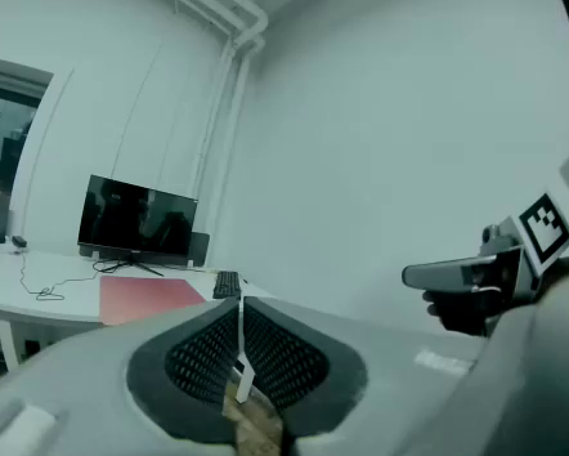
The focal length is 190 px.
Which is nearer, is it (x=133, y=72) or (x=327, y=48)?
(x=133, y=72)

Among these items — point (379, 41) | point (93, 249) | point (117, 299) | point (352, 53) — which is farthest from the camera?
point (352, 53)

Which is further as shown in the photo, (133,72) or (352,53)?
(352,53)

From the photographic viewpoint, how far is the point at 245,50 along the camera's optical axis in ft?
4.712

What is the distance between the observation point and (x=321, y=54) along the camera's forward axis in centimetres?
120.9

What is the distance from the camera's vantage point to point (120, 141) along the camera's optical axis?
86.6 centimetres

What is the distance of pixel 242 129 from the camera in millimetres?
1573

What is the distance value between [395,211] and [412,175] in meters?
0.189

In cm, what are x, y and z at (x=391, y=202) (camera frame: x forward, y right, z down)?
(91.1, 52.2, -11.0)

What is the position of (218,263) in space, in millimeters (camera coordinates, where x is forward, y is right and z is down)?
(1516, -528, 298)

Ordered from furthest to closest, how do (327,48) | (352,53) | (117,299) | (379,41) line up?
(327,48)
(352,53)
(379,41)
(117,299)

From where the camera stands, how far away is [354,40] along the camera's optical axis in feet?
3.405

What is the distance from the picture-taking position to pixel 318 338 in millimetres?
73

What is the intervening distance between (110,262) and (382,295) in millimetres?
1430

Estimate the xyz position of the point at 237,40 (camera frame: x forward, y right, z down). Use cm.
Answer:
(125.7, -34.8, -169.4)

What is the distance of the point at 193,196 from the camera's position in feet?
4.115

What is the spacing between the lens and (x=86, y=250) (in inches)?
28.85

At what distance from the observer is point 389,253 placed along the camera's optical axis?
89.7cm

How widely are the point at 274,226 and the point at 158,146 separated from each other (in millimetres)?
979

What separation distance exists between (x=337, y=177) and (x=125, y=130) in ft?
4.455

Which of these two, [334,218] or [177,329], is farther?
[334,218]

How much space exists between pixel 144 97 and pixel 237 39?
1050 mm

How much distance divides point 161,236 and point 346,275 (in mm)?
1031
